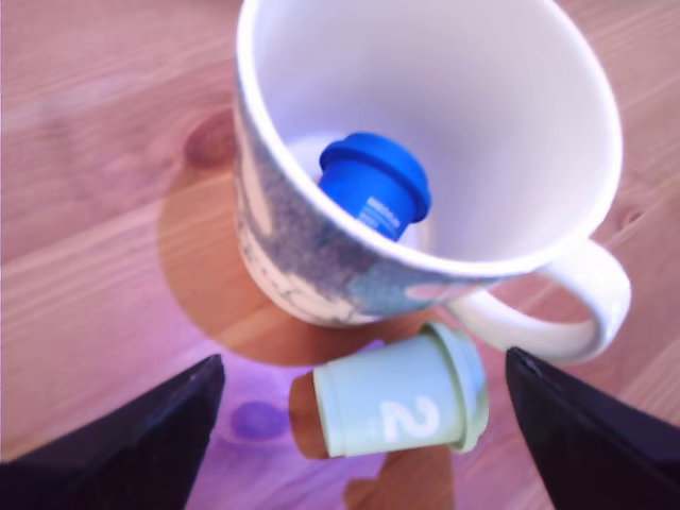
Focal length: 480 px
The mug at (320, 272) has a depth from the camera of 10 centimetres.
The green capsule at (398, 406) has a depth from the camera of 13 centimetres.
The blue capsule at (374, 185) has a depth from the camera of 13 centimetres.
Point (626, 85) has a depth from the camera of 24 centimetres.
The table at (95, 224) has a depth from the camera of 14 centimetres.
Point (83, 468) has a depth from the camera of 7 centimetres.
